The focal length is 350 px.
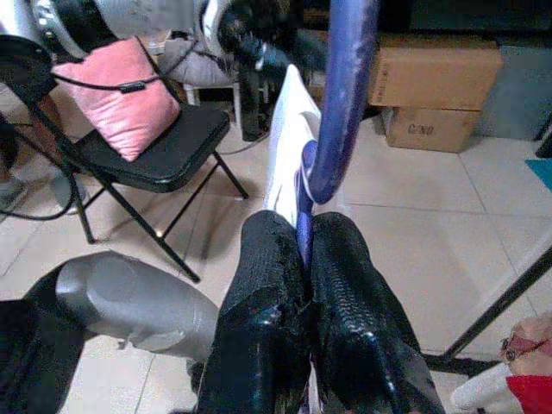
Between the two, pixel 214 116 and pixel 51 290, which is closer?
pixel 51 290

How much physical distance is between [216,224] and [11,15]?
3.092 ft

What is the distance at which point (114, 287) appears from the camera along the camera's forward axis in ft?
1.193

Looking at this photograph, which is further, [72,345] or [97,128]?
[97,128]

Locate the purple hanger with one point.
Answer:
[342, 94]

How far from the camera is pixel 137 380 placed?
897 millimetres

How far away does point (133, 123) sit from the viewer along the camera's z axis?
88.7 cm

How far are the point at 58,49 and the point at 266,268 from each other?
1.064 ft

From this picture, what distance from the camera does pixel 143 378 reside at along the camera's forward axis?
902 mm

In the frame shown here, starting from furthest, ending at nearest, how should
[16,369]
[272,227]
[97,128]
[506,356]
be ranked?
[97,128]
[506,356]
[16,369]
[272,227]

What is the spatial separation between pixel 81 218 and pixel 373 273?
1.181 meters

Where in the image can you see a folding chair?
(172, 146)

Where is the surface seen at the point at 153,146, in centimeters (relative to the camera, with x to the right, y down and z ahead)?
(-32.6, -15.4, 92.2)

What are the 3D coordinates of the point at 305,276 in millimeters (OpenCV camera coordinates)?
(6, 15, 73)

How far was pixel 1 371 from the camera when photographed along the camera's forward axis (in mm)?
271

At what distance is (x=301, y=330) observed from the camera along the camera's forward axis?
0.199 feet

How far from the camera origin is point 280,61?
24.6cm

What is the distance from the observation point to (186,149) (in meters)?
0.905

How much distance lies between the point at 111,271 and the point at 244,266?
1.134ft
